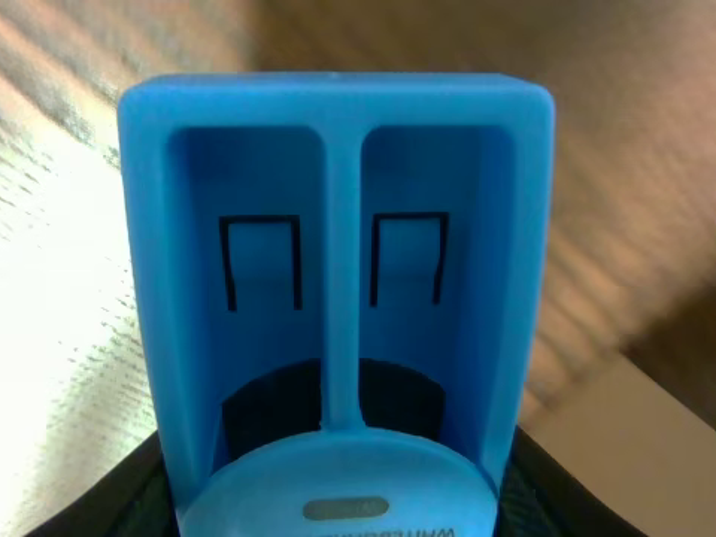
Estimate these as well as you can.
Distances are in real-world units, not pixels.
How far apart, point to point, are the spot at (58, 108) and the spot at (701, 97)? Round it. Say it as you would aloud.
eighteen centimetres
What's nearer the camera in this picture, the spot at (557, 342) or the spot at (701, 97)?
the spot at (701, 97)
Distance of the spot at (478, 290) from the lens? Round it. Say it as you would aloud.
seven centimetres
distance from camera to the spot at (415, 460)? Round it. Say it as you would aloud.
seven centimetres
